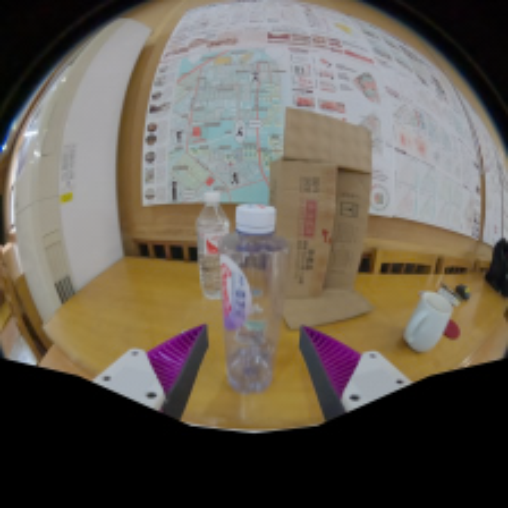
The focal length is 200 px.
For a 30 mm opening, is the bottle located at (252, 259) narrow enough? Nope
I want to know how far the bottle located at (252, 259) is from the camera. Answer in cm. 15 cm
